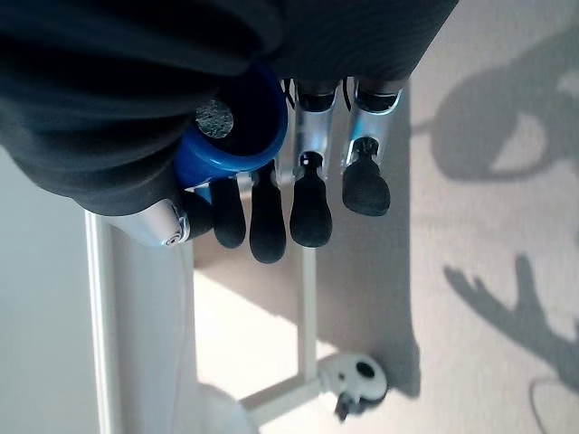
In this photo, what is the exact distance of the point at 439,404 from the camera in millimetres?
521

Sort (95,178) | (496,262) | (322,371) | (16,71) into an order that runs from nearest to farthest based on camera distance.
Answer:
1. (16,71)
2. (95,178)
3. (496,262)
4. (322,371)

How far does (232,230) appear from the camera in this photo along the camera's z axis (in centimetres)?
10.9

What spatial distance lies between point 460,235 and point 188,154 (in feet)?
1.678

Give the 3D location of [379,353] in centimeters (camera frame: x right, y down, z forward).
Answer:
(21.5, 25.4, 59.5)

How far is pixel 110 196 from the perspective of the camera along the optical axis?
0.234 ft

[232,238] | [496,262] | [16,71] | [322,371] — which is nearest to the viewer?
[16,71]

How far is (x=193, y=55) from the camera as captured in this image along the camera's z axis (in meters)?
0.049

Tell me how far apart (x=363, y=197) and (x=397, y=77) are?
41 millimetres

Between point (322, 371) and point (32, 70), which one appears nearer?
point (32, 70)

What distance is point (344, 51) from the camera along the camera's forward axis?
0.080 metres

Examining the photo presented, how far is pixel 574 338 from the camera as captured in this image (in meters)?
0.386

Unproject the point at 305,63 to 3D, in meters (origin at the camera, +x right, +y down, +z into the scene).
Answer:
(0.008, -0.049, 0.083)

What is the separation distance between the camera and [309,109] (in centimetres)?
11.9

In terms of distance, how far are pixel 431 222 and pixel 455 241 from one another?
47mm

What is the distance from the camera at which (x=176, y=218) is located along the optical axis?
3.82 inches

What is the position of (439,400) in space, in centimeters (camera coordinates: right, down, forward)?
(29.7, 30.8, 52.0)

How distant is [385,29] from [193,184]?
72mm

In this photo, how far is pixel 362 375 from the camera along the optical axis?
58.1 cm

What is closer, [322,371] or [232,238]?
[232,238]

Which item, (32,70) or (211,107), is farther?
(211,107)

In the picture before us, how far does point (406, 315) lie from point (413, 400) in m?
0.170

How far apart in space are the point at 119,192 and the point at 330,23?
0.219ft
